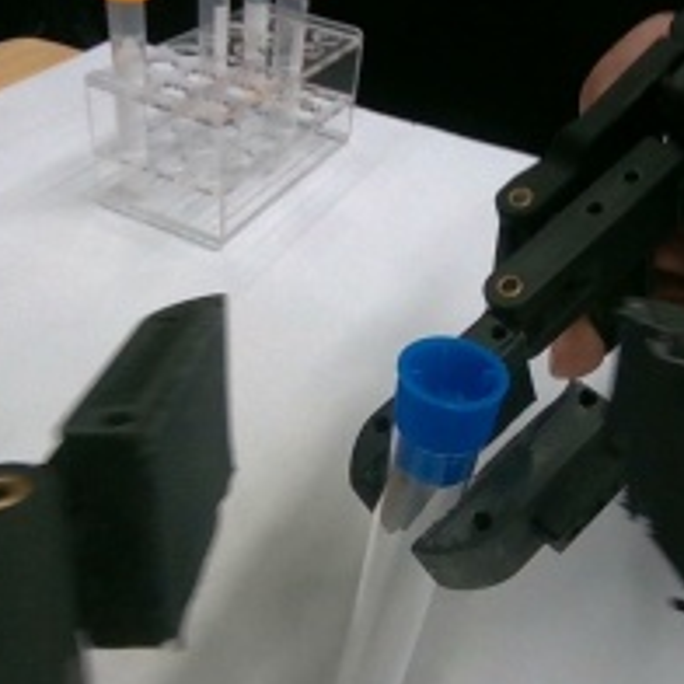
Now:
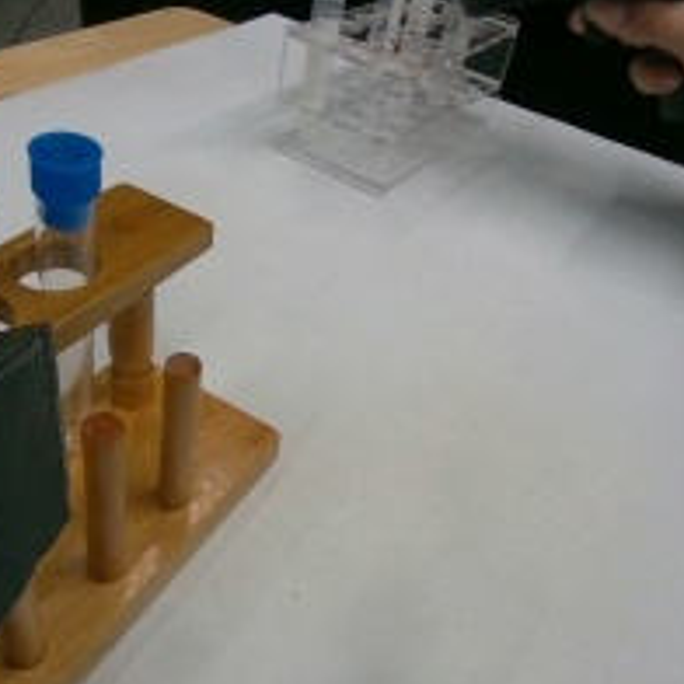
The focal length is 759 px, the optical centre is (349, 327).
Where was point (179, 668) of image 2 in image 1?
out of view
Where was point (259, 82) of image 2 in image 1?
[94, 123]
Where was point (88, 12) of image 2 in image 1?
out of view
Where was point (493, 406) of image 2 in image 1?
[325, 502]
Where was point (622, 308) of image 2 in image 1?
hidden
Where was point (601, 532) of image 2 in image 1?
[439, 649]
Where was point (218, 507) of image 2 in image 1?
out of view
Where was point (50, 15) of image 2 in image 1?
out of view
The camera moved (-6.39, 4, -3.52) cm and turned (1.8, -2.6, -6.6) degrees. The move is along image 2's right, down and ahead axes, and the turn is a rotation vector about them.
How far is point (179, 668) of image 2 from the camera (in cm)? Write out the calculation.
Match in image 1: out of view, so can't triangulate
Depth: about 20.7 cm
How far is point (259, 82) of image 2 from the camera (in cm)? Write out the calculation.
Match in image 1: (94, 123)
Lens distortion: small
With the camera's turn undone = (94, 123) rotated by (-1.8, 2.6, 6.6) degrees = (157, 126)
Shift in x = 157 - 259 = -102 px
Pixels from centre = 157 - 349 = -192 px
Depth = (focal length * move right - pixels from centre * move ahead) / shift = (759 * (-6.39) - (-192) * (-3.52)) / (-102) = (-4850.01 - 675.84) / (-102) = -5525.85 / (-102) = 54.2 cm
